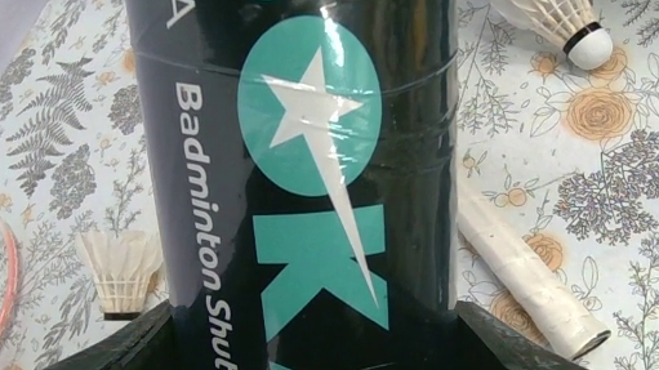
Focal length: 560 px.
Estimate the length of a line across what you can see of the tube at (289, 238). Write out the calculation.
Real size ≈ 5.7 cm
Edges: (163, 238), (453, 238)
Apparent size = 453 − 163 = 290 px
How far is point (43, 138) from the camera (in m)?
0.539
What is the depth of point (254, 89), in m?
0.089
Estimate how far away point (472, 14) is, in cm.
42.4
